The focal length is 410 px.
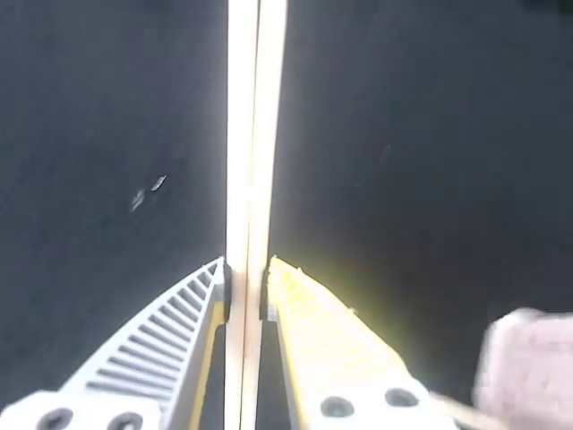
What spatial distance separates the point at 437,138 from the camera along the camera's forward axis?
331 millimetres

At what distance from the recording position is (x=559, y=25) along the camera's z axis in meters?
0.37

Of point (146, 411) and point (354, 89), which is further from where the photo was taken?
point (354, 89)

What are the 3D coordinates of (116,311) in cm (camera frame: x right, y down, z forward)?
(-11.0, 7.0, 28.1)

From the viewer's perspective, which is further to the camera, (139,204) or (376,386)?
(139,204)

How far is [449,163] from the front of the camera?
1.067 ft

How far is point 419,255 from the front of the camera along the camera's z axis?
0.986 ft

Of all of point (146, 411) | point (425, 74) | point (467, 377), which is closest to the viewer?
point (146, 411)

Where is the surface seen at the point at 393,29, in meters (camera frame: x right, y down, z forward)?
(0.103, -0.159, 0.360)

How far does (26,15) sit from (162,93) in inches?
5.49

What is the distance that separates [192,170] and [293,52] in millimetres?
135

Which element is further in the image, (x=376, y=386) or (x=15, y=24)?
(x=15, y=24)

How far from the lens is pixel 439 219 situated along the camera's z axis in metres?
0.31

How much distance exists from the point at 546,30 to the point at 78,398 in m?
0.45

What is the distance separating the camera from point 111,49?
33.9cm

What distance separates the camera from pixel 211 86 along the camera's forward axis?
1.097 feet

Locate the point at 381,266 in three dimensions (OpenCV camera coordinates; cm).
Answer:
(7.7, 4.1, 29.6)

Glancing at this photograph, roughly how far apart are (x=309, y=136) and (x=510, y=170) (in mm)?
163

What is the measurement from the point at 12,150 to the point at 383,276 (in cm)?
29.2

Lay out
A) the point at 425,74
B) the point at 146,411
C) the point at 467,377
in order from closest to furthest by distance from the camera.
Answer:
the point at 146,411, the point at 467,377, the point at 425,74

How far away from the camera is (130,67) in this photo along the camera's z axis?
33.5 centimetres

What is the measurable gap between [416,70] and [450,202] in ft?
0.39

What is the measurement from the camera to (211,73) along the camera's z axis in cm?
33.7
